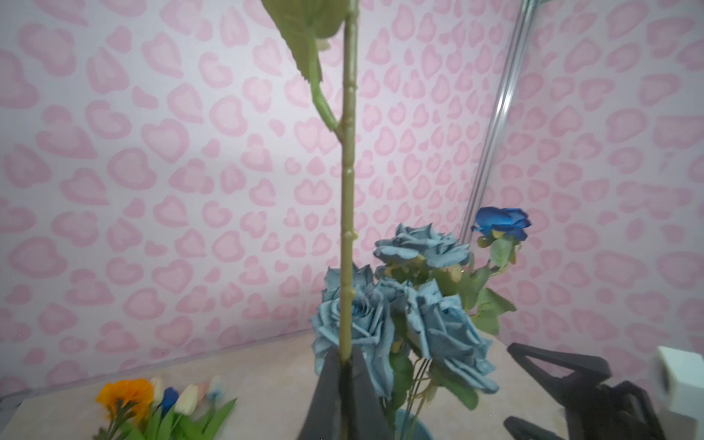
1. How long would a straight line from the spot at pixel (248, 248) to the spot at pixel (67, 373) be? Give it in centimeters.
41 cm
2. How far is the spot at pixel (127, 231) away from the spot at pixel (218, 270)? Give it in centimeters.
18 cm
3. Can you tell me whether the spot at pixel (127, 231) or the spot at pixel (591, 284) is closer to the camera?
the spot at pixel (127, 231)
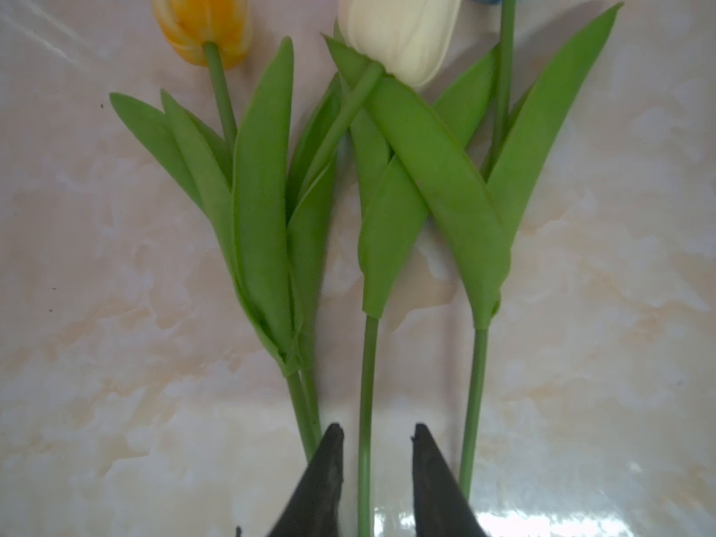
4. How long would a straight line from the spot at pixel (151, 334) to the spot at pixel (613, 351) be? Give it in centimeters.
19 cm
5. How far is the spot at pixel (309, 323) away from the spot at pixel (159, 229)? Give it in centimeters.
8 cm
6. Can you tell me whether the spot at pixel (613, 351) or the spot at pixel (151, 334) is closer to the camera?
the spot at pixel (613, 351)
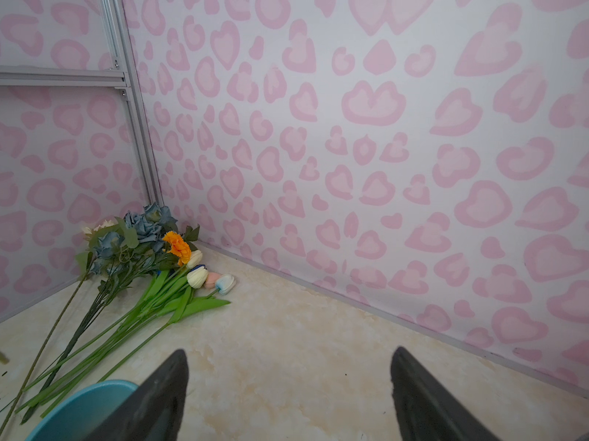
7. How long would a straight line from the spot at pixel (127, 150) to the spot at pixel (120, 160) be? Give it in centimeters.
3 cm
8. How far is the spot at pixel (171, 240) away from the spot at pixel (564, 173)? Give it in centimeters.
66 cm
9. Can you tell me whether the spot at pixel (127, 150) or the spot at pixel (85, 56) is closer to the camera?
the spot at pixel (85, 56)
